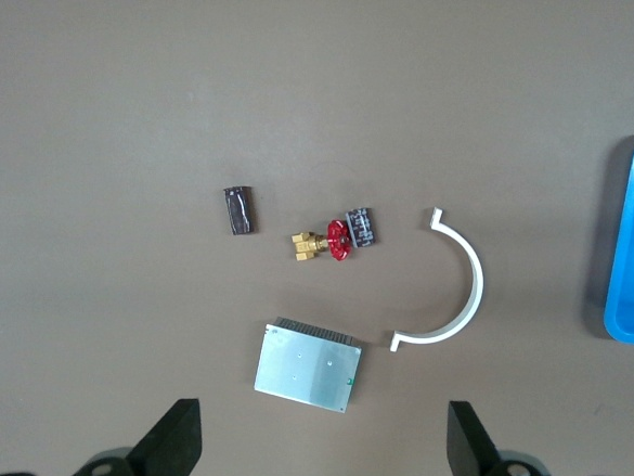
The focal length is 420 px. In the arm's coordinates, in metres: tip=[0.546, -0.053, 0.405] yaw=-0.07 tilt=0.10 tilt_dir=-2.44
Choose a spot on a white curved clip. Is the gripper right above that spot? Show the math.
White curved clip: pixel (461, 320)
Going straight down, the gripper lands at: (364, 263)
Error right in the image ≈ 0.126 m
Error up in the image ≈ -0.072 m
Image right, in the arm's axes = (cos(yaw), sin(yaw)) = (cos(-0.07), sin(-0.07)) = (0.998, -0.070)
Image up, in the arm's axes = (-sin(yaw), cos(yaw)) = (0.070, 0.998)
Move = error right × image right + error up × image up = 0.126 × (0.998, -0.070) + (-0.072) × (0.070, 0.998) = (0.121, -0.081) m
Target = tip + move = (0.546, -0.053) + (0.121, -0.081) = (0.667, -0.134) m
Distance to move = √(0.121² + (-0.081)²) = 0.146 m
Lined up (within 0.02 m)? 0.146 ≥ 0.02, so no
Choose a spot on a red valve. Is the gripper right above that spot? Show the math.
Red valve: pixel (338, 232)
Going straight down, the gripper lands at: (364, 263)
Error right in the image ≈ -0.030 m
Error up in the image ≈ 0.045 m
Image right, in the arm's axes = (cos(yaw), sin(yaw)) = (cos(-0.07), sin(-0.07)) = (0.998, -0.070)
Image up, in the arm's axes = (-sin(yaw), cos(yaw)) = (0.070, 0.998)
Move = error right × image right + error up × image up = -0.030 × (0.998, -0.070) + 0.045 × (0.070, 0.998) = (-0.027, 0.047) m
Target = tip + move = (0.546, -0.053) + (-0.027, 0.047) = (0.519, -0.006) m
Distance to move = √((-0.027)² + 0.047²) = 0.054 m
Lined up (within 0.02 m)? 0.054 ≥ 0.02, so no
